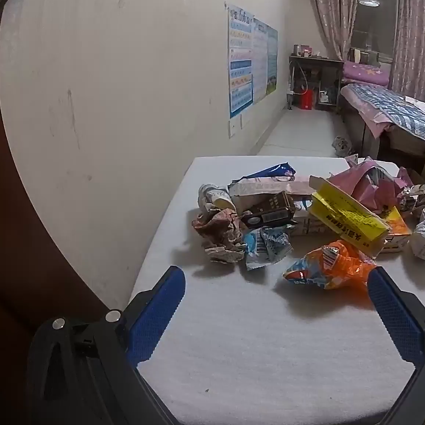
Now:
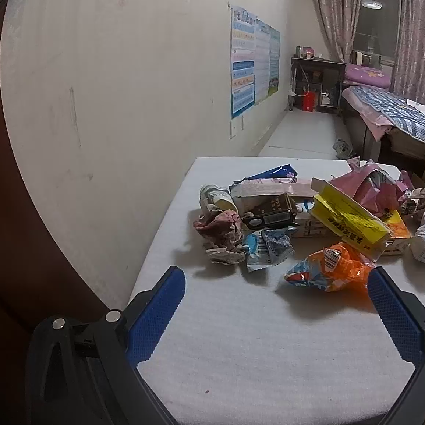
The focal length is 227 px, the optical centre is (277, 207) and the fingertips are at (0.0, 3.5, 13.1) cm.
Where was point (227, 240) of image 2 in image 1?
[226, 239]
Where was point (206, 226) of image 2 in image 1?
[204, 225]
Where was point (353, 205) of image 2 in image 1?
[351, 202]
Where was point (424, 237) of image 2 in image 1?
[423, 233]
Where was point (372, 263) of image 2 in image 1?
[371, 260]
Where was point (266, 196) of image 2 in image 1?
[265, 195]
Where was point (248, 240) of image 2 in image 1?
[247, 239]
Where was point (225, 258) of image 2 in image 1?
[223, 256]
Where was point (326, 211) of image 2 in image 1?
[325, 209]
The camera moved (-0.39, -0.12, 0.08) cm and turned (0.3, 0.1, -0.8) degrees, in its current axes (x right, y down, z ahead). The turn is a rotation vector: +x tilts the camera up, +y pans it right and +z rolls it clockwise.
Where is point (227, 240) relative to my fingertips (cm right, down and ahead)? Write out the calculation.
In image 1: (226, 239)
Lens distortion: small
Corrected for the turn = (226, 239) rotated by (-0.3, -0.1, 0.8) degrees = (225, 240)
Parallax in x = 225 - 227 = -2 px, too small to triangulate
Estimated depth: about 28.4 cm
Right of the camera: about -6.3 cm
Down from the camera: about 4.3 cm
From the fingertips = (right, down, depth) - fingertips = (-6.3, 4.3, 28.4) - (0.0, 3.5, 13.1) = (-6.3, 0.8, 15.3) cm
If I closed now, would that point be between the fingertips? no
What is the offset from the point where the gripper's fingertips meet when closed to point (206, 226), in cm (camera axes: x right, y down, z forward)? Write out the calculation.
In image 1: (204, 225)
Lens distortion: small
Corrected for the turn = (204, 225) rotated by (-0.3, -0.1, 0.8) degrees = (203, 225)
Parallax in x = 203 - 206 = -3 px, too small to triangulate
Estimated depth: about 28.1 cm
Right of the camera: about -9.1 cm
Down from the camera: about 2.4 cm
From the fingertips = (right, down, depth) - fingertips = (-9.1, 2.4, 28.1) - (0.0, 3.5, 13.1) = (-9.1, -1.1, 15.0) cm
If I closed now, would that point be between the fingertips? no
